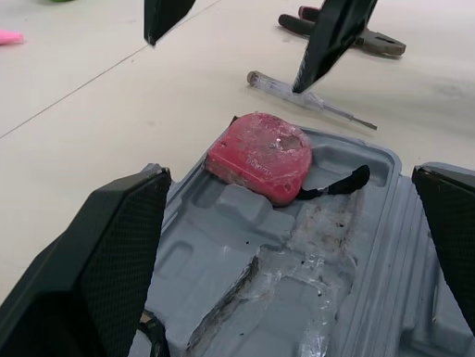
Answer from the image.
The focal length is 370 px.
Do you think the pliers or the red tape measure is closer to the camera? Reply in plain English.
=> The red tape measure.
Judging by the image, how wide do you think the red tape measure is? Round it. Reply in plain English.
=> The red tape measure: about 0.06 m.
